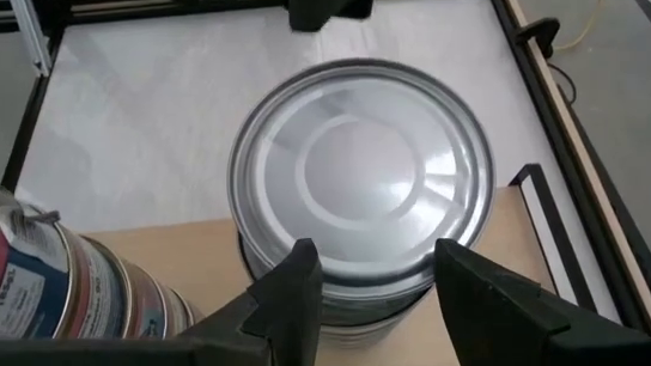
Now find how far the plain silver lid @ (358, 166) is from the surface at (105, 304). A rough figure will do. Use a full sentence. distance from the surface at (105, 304) to the plain silver lid @ (358, 166) is roughly 12 centimeters
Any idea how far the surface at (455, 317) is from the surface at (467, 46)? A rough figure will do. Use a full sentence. distance from the surface at (455, 317) to the surface at (467, 46) is roughly 61 centimeters
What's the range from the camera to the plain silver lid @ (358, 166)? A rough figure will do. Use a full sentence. From the lens, the plain silver lid @ (358, 166) is about 12 centimeters away.
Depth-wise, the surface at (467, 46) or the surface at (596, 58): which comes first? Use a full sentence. Of the surface at (596, 58) and the surface at (467, 46), the one nearer the lens is the surface at (467, 46).
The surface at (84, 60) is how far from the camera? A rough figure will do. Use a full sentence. The estimated depth of the surface at (84, 60) from the camera is 65 centimeters.
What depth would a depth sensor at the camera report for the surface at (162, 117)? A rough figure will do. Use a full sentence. Looking through the camera, the surface at (162, 117) is about 58 centimeters away.
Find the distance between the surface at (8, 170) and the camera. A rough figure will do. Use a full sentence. Relative to the camera, the surface at (8, 170) sits at a depth of 55 centimeters.
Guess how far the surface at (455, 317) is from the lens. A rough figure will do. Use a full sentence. The picture puts the surface at (455, 317) at a depth of 9 centimeters.
